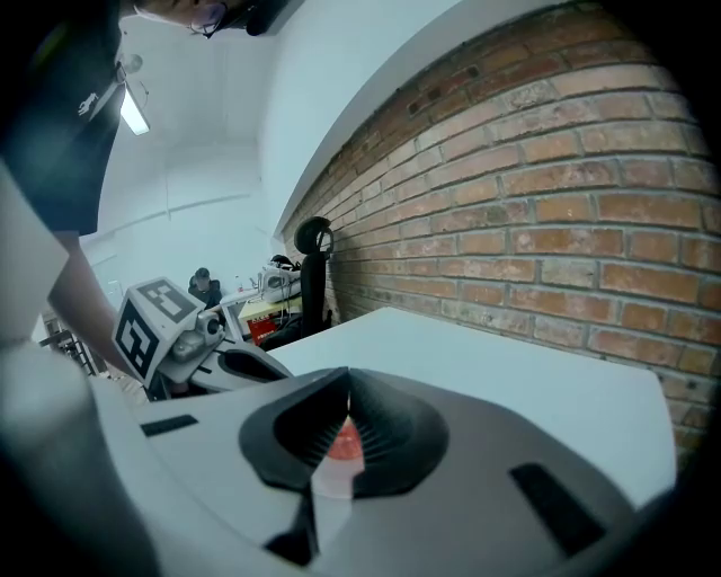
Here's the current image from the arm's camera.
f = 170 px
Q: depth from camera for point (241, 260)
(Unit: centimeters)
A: 197.0 centimeters
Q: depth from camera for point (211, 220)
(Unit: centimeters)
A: 171.7 centimeters
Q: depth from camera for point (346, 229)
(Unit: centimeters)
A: 78.8 centimeters
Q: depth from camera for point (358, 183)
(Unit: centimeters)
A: 62.0 centimeters
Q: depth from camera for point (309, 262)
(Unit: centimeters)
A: 61.3 centimeters
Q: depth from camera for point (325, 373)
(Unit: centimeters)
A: 9.6 centimeters
